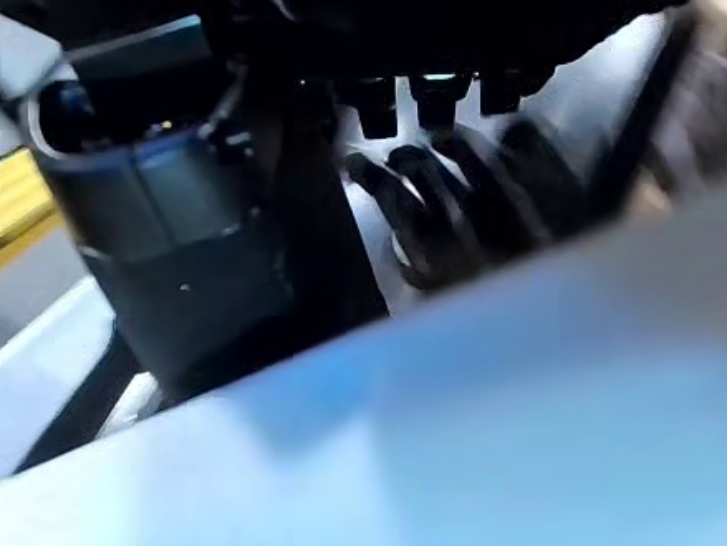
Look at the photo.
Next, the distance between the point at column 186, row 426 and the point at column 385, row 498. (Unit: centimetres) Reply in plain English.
I get 2.7 cm.
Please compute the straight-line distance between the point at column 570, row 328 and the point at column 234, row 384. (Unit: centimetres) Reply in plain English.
Straight line: 4.3 cm.
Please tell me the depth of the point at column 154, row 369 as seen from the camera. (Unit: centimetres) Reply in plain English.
About 7.6 cm.
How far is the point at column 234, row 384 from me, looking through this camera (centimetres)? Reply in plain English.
6.5 cm, roughly.
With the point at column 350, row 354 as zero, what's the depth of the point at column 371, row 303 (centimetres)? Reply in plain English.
The point at column 371, row 303 sits 2.7 cm further back.
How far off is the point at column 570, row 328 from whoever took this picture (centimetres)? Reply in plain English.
The camera is 5.7 cm from the point at column 570, row 328.
